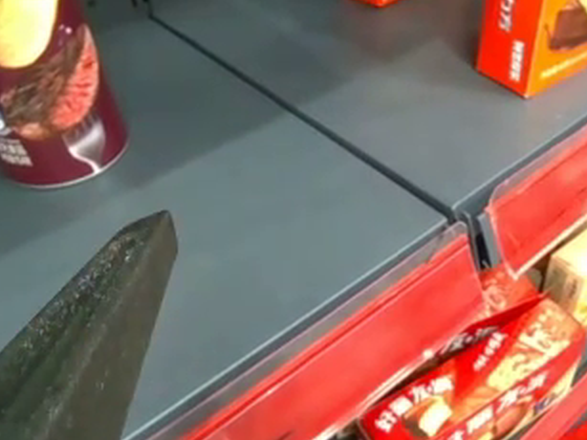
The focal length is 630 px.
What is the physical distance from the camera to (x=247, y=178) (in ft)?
1.03

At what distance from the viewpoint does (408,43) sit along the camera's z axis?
0.40m

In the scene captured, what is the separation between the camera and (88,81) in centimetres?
30.3

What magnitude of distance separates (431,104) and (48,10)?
188mm

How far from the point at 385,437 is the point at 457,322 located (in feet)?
0.92

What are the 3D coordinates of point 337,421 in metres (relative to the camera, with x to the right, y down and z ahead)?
(0.017, 0.082, 0.250)

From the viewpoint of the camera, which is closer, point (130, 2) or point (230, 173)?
point (230, 173)

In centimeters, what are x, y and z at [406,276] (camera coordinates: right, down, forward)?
(4.7, 2.4, 26.3)

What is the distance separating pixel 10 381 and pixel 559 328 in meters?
0.57

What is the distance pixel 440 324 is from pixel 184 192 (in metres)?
0.14

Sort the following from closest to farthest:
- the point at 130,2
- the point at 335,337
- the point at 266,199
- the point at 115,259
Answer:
the point at 115,259 < the point at 335,337 < the point at 266,199 < the point at 130,2

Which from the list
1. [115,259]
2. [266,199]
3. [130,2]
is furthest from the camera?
[130,2]

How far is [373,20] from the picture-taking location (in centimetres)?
42.3

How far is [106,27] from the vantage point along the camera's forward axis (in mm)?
434

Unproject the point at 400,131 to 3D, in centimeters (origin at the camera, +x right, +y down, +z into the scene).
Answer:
(5.6, -4.6, 33.1)

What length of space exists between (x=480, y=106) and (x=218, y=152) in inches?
5.59

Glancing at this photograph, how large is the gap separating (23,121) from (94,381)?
0.754 feet

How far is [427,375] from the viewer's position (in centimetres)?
55.6

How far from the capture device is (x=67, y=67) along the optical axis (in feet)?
0.95

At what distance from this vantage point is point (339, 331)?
0.25 meters

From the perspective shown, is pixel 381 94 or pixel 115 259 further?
pixel 381 94

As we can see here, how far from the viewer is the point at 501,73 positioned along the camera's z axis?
349 mm
